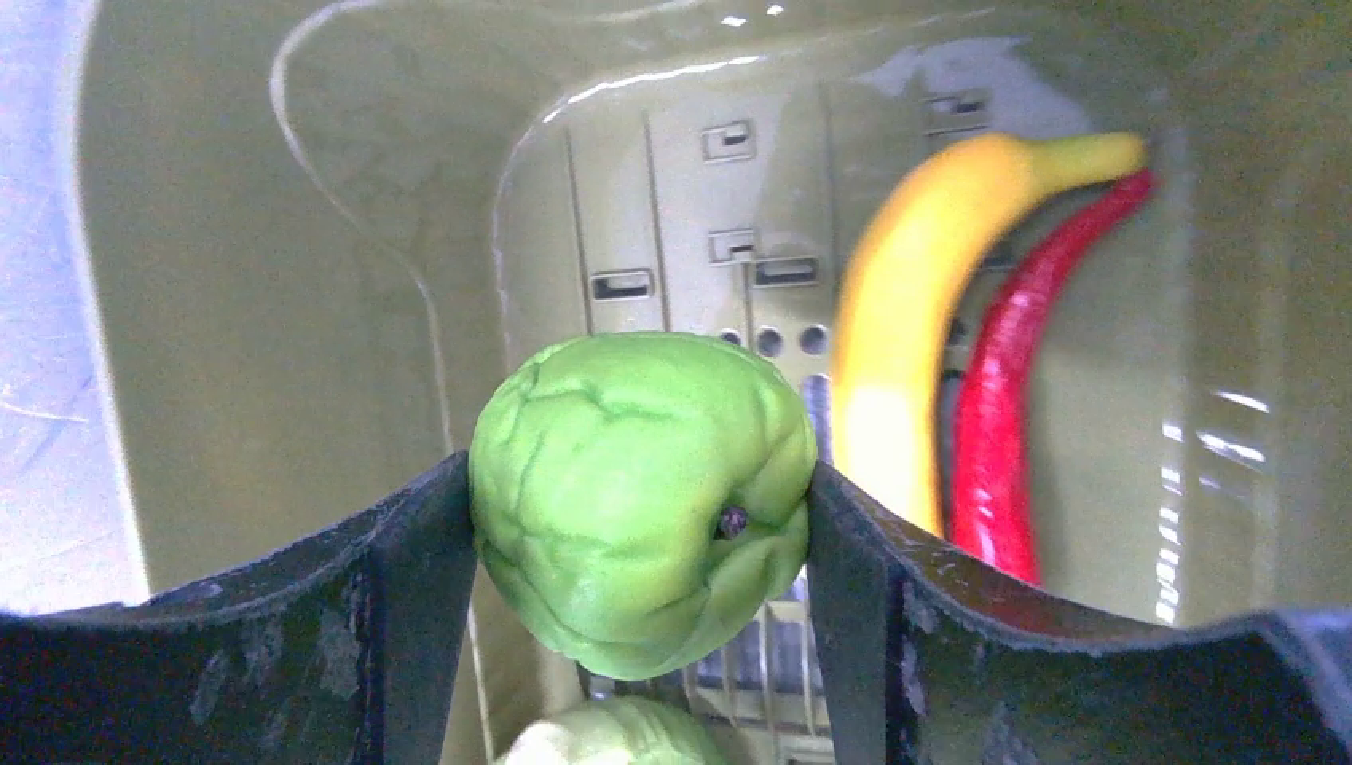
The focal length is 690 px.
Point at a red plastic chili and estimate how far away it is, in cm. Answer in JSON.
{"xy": [1005, 415], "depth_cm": 21.7}
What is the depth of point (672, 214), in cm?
25.7
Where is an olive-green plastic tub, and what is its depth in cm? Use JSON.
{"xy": [239, 319], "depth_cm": 17.9}
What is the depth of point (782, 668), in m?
0.27
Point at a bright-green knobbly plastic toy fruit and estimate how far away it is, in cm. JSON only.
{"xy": [638, 478], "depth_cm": 10.6}
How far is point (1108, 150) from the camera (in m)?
0.20
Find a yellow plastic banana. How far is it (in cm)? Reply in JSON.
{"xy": [893, 319], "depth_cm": 20.3}
